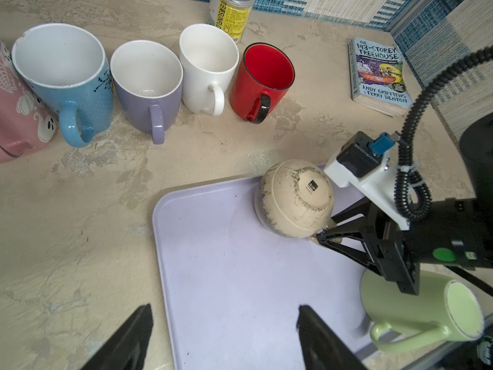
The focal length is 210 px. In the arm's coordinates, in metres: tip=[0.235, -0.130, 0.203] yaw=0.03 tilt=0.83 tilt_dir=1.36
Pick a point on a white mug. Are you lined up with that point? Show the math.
White mug: pixel (209, 51)
Where the gripper would land if it went straight down: (185, 271)
Gap right in the picture ≈ 0.015 m
Gap up in the picture ≈ 0.290 m
Picture right, in the arm's axes = (cos(yaw), sin(yaw)) = (cos(0.03), sin(0.03)) = (1.000, 0.030)
Picture up, in the arm's axes = (-sin(yaw), cos(yaw)) = (-0.030, 1.000)
Move = gap right × picture right + gap up × picture up = 0.015 × (1.000, 0.030) + 0.290 × (-0.030, 1.000) = (0.006, 0.290) m
New position = tip + move = (0.235, -0.130) + (0.006, 0.290) = (0.241, 0.160) m
Distance to move = √(0.006² + 0.290²) = 0.290 m
Lined up (within 0.02 m)? 0.290 ≥ 0.02, so no
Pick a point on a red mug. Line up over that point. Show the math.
Red mug: pixel (256, 90)
Where the gripper would land if it went straight down: (185, 271)
Gap right in the picture ≈ 0.088 m
Gap up in the picture ≈ 0.237 m
Picture right, in the arm's axes = (cos(yaw), sin(yaw)) = (cos(0.03), sin(0.03)) = (1.000, 0.030)
Picture up, in the arm's axes = (-sin(yaw), cos(yaw)) = (-0.030, 1.000)
Move = gap right × picture right + gap up × picture up = 0.088 × (1.000, 0.030) + 0.237 × (-0.030, 1.000) = (0.081, 0.240) m
New position = tip + move = (0.235, -0.130) + (0.081, 0.240) = (0.316, 0.110) m
Distance to move = √(0.081² + 0.240²) = 0.253 m
Lined up to begin with (within 0.02 m)? 0.253 ≥ 0.02, so no
